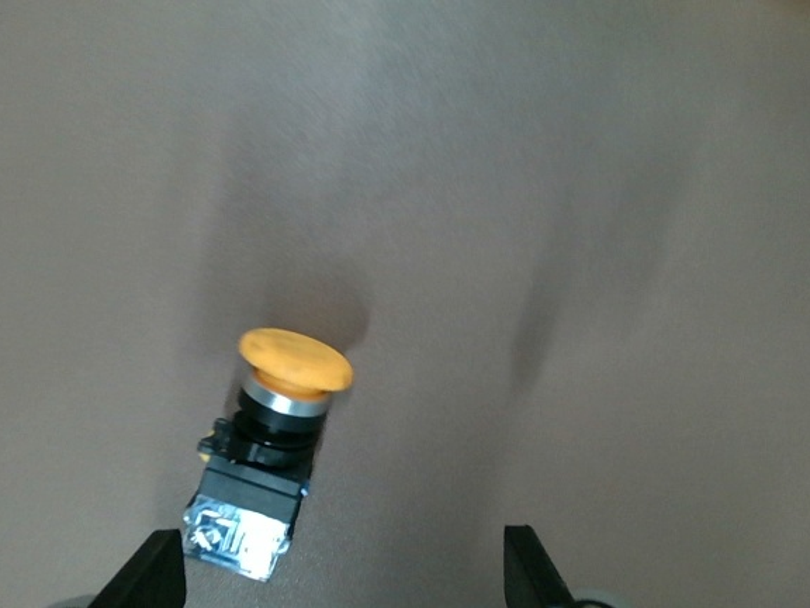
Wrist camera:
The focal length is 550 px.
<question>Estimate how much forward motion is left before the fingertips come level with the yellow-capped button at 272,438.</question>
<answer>1.3 centimeters ahead.</answer>
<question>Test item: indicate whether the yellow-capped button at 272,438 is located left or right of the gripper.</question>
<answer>The answer is left.</answer>
